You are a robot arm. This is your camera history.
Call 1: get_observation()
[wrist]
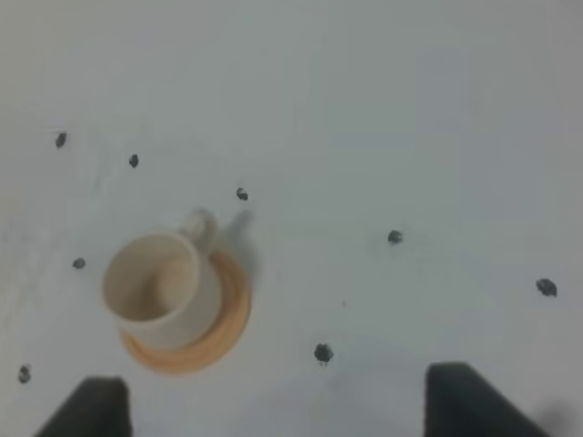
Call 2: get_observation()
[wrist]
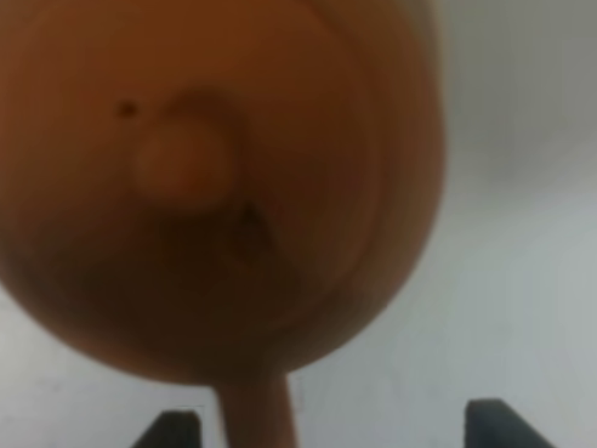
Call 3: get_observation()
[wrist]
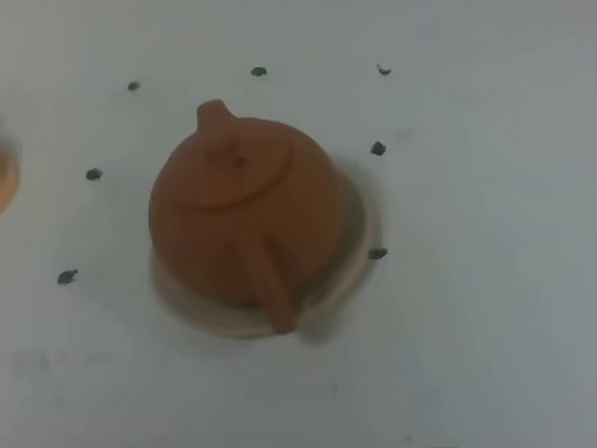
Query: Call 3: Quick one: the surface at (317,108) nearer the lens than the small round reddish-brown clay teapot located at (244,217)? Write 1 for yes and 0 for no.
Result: 0
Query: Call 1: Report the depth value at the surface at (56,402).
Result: 0.439 m
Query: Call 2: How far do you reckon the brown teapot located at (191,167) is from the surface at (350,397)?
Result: 0.112 m
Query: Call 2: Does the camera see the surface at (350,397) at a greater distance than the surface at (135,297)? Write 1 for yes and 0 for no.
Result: 1
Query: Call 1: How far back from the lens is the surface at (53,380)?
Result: 0.446 m
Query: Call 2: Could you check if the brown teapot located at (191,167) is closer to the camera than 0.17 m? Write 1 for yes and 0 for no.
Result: 1
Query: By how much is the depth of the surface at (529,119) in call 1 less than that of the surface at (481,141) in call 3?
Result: 0.067 m
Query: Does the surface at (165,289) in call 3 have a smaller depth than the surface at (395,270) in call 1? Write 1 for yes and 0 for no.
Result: 0
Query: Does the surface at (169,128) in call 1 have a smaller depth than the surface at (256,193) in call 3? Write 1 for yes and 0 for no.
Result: 0
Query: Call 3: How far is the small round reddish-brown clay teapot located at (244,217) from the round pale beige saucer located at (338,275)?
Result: 0.065 m
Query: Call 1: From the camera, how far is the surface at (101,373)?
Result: 0.440 m
